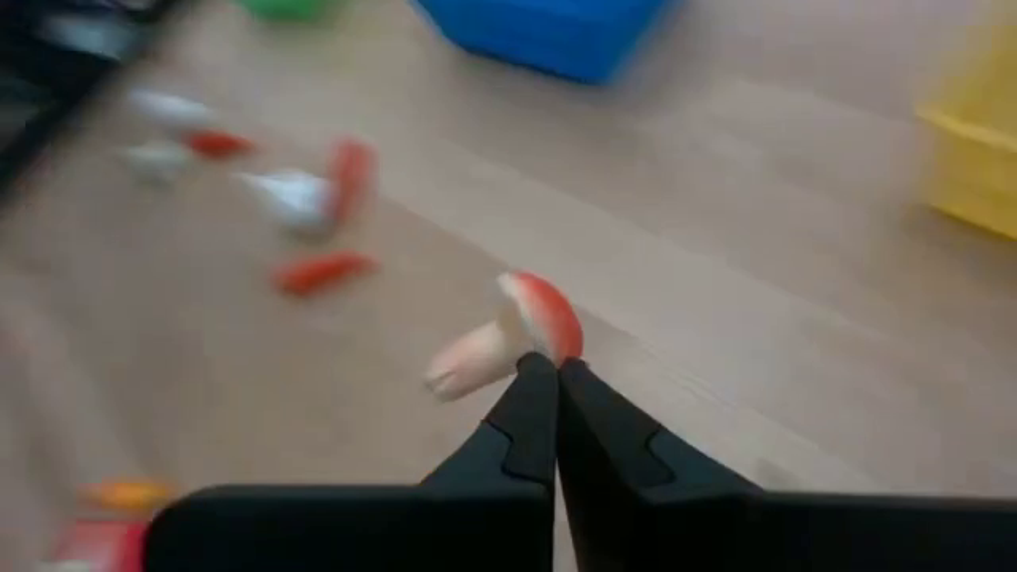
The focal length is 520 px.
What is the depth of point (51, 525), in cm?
28.4
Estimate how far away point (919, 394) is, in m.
0.172
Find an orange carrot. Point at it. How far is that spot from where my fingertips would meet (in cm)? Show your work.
Where the fingertips would meet: pixel (558, 375), depth ≈ 10.9 cm
Orange carrot: pixel (315, 272), depth ≈ 28.3 cm
Ahead = object depth − fingertip depth = 28.3 − 10.9 = 17.4 cm
Right of the fingertips ≈ -11.7 cm
Down from the fingertips ≈ -2.7 cm
Total distance = √(ahead² + right² + down²) = √(17.4² + (-11.7)² + (-2.7)²) = 21.1 cm
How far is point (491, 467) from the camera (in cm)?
6.1
